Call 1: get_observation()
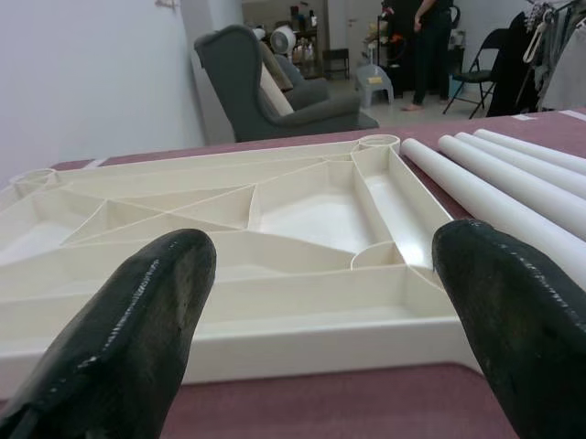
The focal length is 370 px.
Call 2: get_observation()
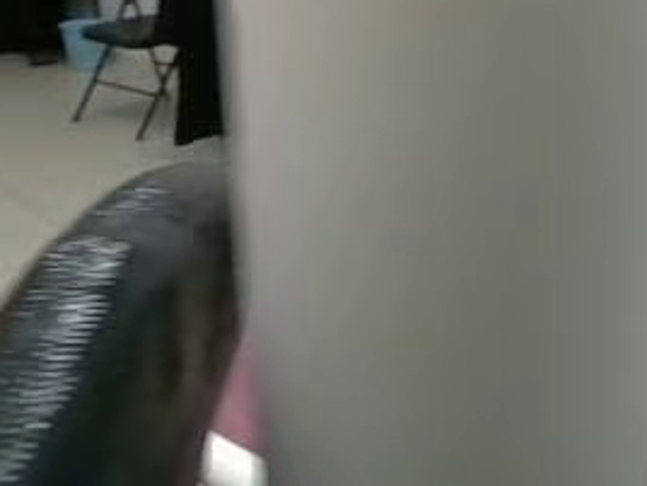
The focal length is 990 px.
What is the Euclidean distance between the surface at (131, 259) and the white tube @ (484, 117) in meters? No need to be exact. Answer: 0.03 m
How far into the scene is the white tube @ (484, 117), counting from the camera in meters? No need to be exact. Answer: 0.06 m
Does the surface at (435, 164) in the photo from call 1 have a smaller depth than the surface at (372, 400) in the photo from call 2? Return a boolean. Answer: false
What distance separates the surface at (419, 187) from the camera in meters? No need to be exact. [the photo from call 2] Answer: 0.06 m
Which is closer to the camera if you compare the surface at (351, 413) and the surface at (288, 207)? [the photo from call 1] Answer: the surface at (351, 413)
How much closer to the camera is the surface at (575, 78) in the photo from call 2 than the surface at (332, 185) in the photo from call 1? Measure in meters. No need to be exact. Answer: 0.34 m
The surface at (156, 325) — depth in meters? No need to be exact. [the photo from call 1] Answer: 0.07 m
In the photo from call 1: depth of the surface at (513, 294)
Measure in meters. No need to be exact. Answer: 0.07 m
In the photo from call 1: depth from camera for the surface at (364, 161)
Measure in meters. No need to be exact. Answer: 0.41 m
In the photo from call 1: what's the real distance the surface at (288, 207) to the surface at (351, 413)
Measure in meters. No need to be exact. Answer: 0.23 m
